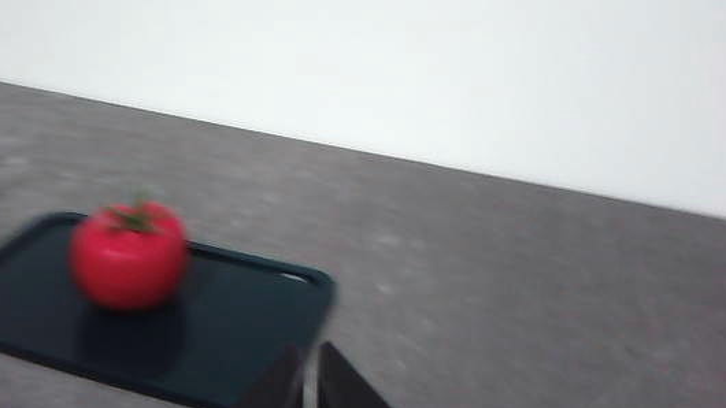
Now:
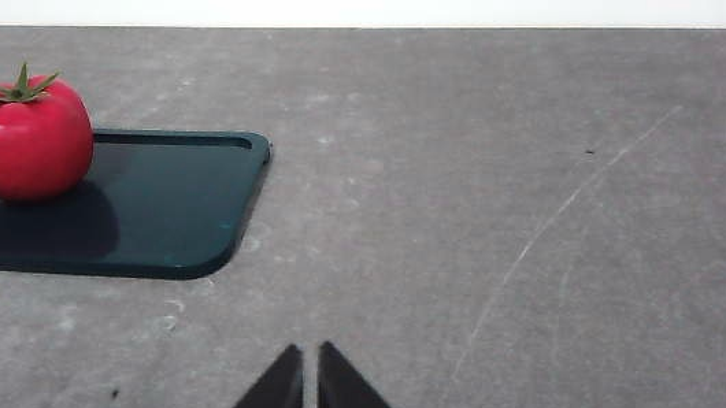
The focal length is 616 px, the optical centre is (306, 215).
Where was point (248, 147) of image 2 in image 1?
[315, 284]
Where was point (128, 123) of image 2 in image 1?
[212, 237]
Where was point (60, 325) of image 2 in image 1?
out of view
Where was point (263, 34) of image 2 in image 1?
[344, 156]
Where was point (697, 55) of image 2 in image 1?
out of view
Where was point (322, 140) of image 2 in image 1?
[382, 288]
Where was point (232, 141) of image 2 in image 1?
[301, 276]
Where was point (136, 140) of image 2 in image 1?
[217, 258]
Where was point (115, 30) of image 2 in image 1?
[212, 128]
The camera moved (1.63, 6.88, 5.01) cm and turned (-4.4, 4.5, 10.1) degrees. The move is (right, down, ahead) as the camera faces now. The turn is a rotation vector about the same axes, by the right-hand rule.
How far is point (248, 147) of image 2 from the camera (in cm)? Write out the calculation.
In image 1: (315, 284)
Lens distortion: small
Without the rotation = (315, 284) rotated by (4.4, -4.5, -10.1) degrees = (275, 238)
Disparity in y = 238 − 147 = 91 px
Pixels from centre = 238 − 215 = 23 px
Depth = (focal length × move down − pixels from centre × move ahead) / disparity = (616 × 6.88 − 23 × 5.01) / 91 = (4238.08 − 115.23) / 91 = 4122.85 / 91 = 45.3 cm
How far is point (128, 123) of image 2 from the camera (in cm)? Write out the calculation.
In image 1: (212, 237)
Lens distortion: small
Without the rotation = (212, 237) rotated by (4.4, -4.5, -10.1) degrees = (163, 211)
Disparity in y = 211 − 123 = 88 px
Pixels from centre = 211 − 215 = -4 px
Depth = (focal length × move down − pixels from centre × move ahead) / disparity = (616 × 6.88 − (-4) × 5.01) / 88 = (4238.08 − (-20.04)) / 88 = 4258.12 / 88 = 48.4 cm
